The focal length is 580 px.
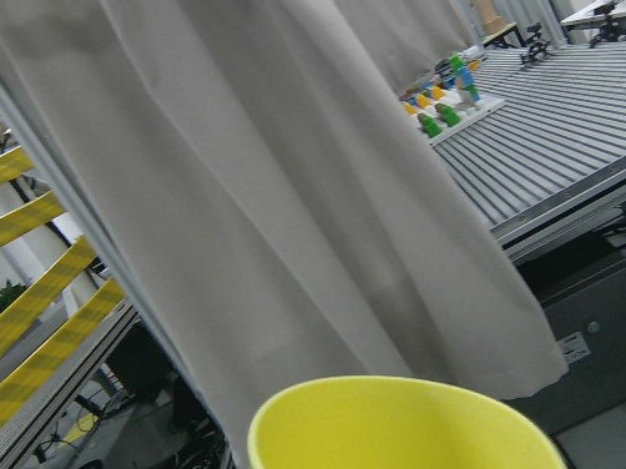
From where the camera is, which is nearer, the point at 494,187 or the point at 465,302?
the point at 465,302

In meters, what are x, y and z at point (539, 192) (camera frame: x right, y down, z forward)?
(0.401, -0.074, 1.003)

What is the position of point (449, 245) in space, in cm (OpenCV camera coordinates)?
(16.9, 1.3, 71.0)

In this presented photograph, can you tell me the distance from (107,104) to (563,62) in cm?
144.0

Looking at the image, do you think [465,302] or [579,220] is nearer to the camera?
[465,302]

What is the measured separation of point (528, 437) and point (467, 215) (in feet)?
1.85

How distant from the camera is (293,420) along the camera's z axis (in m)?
0.15

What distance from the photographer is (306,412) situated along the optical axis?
15.8 cm

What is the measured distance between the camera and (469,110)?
1.71 meters

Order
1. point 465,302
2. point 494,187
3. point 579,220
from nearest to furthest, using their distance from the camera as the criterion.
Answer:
point 465,302 → point 579,220 → point 494,187

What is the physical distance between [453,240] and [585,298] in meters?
0.77

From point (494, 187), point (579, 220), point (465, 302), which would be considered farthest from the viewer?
point (494, 187)

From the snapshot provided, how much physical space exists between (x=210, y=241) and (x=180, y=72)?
21.1 centimetres

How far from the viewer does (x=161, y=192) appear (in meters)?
0.72

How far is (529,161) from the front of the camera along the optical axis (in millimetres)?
1150

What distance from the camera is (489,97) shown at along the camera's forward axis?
5.675 feet

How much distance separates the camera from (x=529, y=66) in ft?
6.14

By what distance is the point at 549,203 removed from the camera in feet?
3.11

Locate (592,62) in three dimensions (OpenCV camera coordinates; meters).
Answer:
(0.752, -0.461, 1.500)

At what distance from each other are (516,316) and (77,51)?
615mm

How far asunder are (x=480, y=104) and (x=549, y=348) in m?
1.13

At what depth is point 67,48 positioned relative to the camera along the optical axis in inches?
26.60
